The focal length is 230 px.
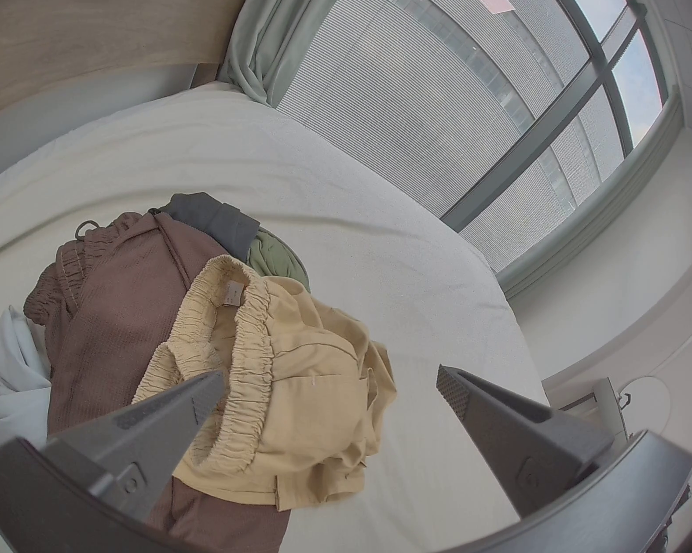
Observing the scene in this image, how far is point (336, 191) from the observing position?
665 mm

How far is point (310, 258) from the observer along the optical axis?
0.423 m

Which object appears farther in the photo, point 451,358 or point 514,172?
point 514,172

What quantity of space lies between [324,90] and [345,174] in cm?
51.9

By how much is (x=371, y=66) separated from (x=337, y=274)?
1.050 m

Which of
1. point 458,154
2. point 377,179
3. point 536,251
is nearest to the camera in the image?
point 377,179

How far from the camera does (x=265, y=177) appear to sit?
483mm

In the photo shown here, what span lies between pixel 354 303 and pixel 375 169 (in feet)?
3.466

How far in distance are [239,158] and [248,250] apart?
0.325 metres

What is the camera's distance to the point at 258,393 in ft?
0.464

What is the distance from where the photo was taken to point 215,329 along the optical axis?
212 mm

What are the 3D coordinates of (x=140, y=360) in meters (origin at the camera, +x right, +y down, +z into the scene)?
(-0.172, 0.076, 0.144)

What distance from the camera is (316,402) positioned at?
152 mm

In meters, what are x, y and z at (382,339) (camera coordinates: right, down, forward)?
(0.069, 0.117, 0.421)

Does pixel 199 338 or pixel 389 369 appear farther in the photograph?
pixel 389 369

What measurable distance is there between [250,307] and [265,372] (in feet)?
0.184

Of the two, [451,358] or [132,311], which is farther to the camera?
[451,358]

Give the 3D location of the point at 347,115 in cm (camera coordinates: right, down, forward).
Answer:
(2.0, -81.1, 99.4)

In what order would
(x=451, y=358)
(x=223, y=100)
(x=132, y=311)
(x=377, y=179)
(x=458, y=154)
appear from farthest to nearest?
(x=458, y=154) → (x=377, y=179) → (x=223, y=100) → (x=451, y=358) → (x=132, y=311)

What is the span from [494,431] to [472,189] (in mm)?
1636

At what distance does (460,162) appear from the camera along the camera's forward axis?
1.221 m

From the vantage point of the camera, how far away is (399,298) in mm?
531

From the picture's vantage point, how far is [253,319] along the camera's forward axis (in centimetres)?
18.0
